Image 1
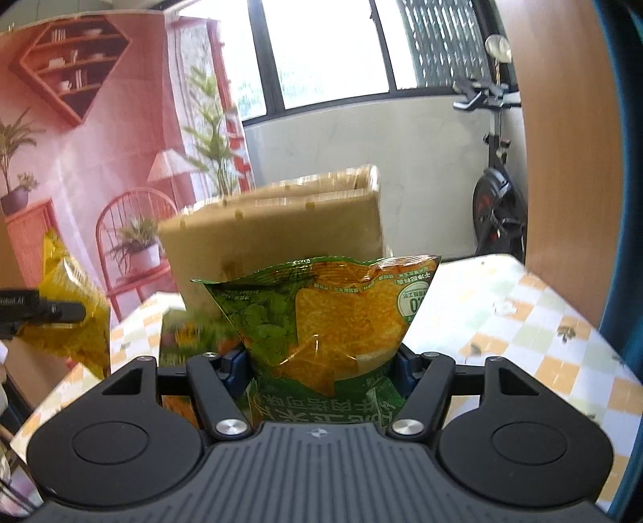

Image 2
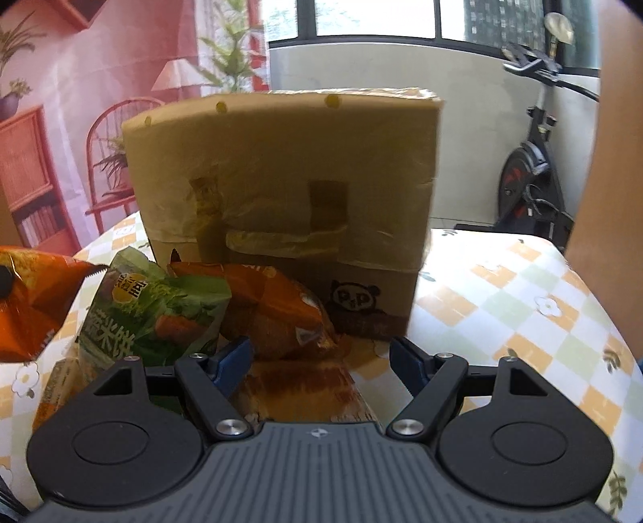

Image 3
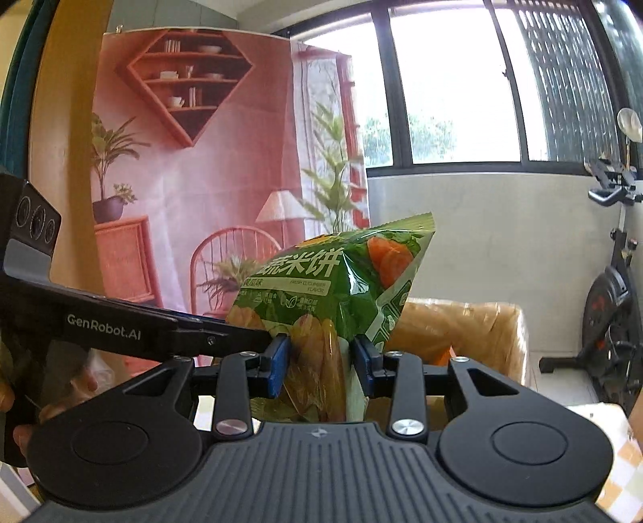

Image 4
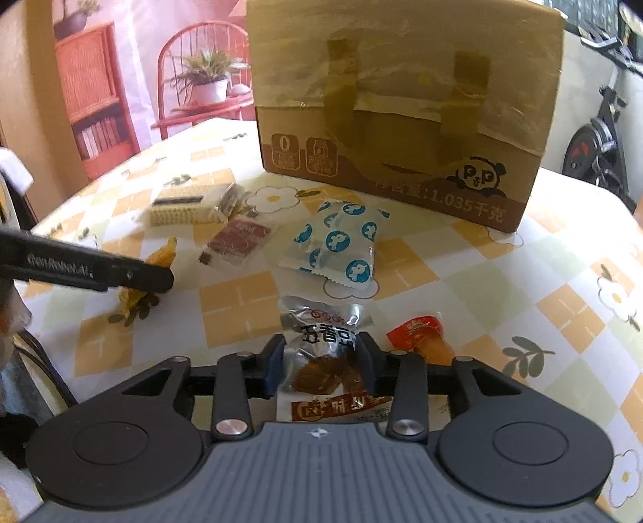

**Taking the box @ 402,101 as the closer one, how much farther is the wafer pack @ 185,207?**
~4.8 cm

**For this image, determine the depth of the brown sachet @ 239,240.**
~26.4 cm

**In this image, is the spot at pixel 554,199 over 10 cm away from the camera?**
yes

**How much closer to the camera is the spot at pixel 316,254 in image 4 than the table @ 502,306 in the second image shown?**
10.7 cm

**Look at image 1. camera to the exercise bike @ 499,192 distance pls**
~122.6 cm

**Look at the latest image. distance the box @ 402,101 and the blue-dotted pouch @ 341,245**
~14.6 cm

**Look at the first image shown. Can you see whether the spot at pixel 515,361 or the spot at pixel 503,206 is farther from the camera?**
the spot at pixel 503,206

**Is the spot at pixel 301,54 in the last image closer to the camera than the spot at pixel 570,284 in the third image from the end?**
yes

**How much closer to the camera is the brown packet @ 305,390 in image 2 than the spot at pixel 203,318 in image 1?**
11.7 cm

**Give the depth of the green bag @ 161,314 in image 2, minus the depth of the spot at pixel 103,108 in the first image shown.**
-72.3 cm

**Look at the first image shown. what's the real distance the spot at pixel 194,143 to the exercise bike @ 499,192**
~150.8 cm

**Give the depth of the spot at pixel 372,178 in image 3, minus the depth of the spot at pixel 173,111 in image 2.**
148.7 cm

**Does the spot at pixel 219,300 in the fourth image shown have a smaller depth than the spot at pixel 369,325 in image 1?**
no

